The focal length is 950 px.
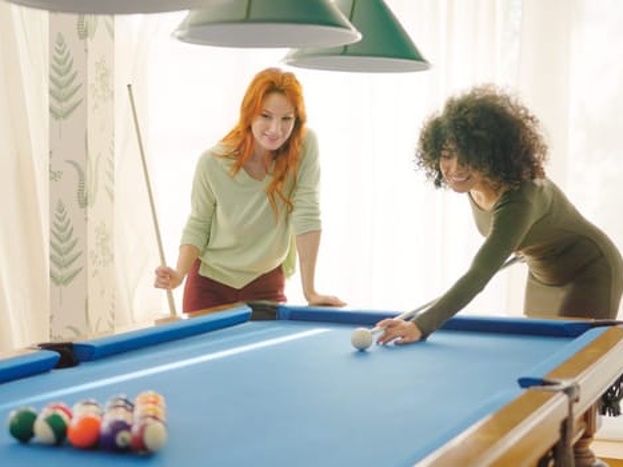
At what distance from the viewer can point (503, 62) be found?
4.37 meters

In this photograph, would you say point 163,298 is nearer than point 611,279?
No

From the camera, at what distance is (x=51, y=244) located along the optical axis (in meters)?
3.27

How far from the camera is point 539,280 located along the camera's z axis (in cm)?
303

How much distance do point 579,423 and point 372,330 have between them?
536 mm

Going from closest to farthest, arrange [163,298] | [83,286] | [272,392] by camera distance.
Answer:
1. [272,392]
2. [83,286]
3. [163,298]

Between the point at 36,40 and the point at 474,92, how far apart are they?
2160 millimetres

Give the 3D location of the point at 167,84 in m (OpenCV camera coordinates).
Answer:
(-0.75, -0.77, 4.91)

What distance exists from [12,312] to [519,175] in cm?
231

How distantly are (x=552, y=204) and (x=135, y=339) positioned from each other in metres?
1.28

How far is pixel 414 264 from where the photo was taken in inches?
181

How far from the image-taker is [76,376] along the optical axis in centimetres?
187

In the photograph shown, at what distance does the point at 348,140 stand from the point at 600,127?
1238 millimetres

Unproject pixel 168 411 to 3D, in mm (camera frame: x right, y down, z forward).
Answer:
(-236, 295, 1571)

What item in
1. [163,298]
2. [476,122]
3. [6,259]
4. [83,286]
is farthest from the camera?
[163,298]

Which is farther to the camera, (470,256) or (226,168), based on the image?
(470,256)

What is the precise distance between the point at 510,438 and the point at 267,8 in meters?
1.08

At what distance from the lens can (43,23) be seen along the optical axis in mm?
4118

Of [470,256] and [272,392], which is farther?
[470,256]

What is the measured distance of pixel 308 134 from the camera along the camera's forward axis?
3.38 metres

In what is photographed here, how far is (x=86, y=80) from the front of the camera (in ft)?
10.4

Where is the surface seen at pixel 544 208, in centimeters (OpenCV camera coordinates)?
(65, -7, 268)

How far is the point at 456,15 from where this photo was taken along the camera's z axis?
14.7ft
